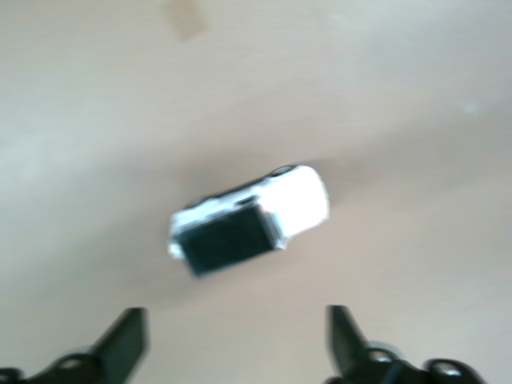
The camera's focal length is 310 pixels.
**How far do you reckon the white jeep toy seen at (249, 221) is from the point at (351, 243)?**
0.12m

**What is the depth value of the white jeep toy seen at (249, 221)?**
0.24m

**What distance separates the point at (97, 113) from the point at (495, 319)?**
0.44m

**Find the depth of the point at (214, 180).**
0.27m

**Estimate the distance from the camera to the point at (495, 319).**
0.33m

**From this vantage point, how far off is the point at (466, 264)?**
0.31m

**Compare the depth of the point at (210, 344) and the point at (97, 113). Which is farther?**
The point at (210, 344)

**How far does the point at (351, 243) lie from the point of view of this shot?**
0.30m

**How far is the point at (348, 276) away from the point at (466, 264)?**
0.12m

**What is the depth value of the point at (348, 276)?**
0.31m

